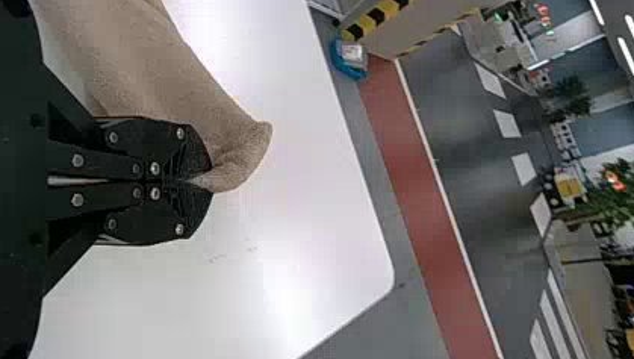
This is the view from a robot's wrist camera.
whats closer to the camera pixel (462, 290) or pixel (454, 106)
pixel (462, 290)
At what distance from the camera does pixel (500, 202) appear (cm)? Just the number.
433
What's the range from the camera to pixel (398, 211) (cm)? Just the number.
227
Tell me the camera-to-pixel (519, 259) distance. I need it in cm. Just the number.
421
